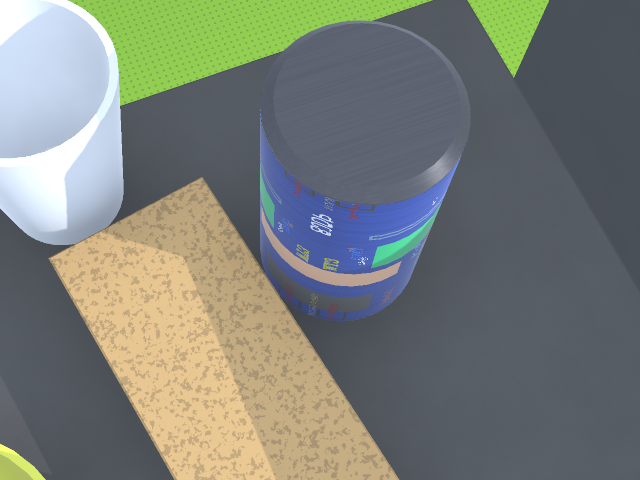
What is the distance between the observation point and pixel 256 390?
0.35 m

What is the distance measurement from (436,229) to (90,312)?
0.495 ft

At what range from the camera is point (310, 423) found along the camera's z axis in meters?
0.34

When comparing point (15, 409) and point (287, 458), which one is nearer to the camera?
point (287, 458)

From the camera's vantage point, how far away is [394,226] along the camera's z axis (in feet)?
0.98

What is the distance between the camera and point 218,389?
0.35m

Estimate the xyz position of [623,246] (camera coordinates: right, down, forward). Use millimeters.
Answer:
(179, 4, 553)

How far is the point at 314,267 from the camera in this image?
0.34m

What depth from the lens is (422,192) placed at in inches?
11.16

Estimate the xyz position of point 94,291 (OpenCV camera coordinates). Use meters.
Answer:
(-0.086, 0.020, 0.358)

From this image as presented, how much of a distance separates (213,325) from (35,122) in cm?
11.8

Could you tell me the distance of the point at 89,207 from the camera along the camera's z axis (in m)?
0.37

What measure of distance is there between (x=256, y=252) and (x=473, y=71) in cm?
13.7

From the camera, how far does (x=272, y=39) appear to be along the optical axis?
1.37 m

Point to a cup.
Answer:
[49,111]

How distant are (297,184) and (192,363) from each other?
9.8 centimetres

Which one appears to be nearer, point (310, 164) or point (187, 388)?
point (310, 164)

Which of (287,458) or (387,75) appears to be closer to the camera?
(387,75)
